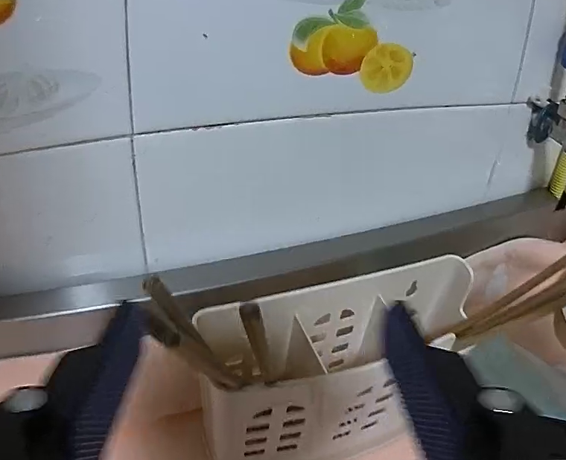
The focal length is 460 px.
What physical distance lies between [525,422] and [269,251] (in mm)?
290

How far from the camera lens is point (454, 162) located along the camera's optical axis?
15.32 inches

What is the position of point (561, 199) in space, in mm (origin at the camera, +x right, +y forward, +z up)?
(332, 473, 30)

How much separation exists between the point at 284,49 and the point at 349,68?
0.051m

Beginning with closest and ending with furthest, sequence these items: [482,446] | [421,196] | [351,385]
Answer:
[482,446]
[351,385]
[421,196]

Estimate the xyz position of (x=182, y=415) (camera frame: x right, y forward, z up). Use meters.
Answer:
(-0.081, 0.351, -0.154)

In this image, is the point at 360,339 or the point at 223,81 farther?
the point at 360,339

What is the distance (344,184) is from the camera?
1.152 ft

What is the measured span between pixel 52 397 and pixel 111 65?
20.3 cm

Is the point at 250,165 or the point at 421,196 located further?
the point at 421,196

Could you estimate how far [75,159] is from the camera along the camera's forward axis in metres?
0.255

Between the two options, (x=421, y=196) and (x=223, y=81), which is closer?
(x=223, y=81)

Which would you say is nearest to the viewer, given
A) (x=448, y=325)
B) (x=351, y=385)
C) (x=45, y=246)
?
(x=351, y=385)

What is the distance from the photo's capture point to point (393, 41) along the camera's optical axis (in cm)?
29.3

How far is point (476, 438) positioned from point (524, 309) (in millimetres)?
223

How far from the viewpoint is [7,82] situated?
0.690ft

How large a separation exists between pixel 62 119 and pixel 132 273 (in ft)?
0.418

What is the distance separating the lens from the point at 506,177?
43.6cm

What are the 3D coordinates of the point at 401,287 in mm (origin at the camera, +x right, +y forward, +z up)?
(84, 319, -42)

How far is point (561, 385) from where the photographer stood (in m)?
0.390

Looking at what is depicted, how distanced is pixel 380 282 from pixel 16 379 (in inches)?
10.67

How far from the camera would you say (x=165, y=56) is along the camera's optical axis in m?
0.242

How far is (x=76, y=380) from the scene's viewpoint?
85 millimetres
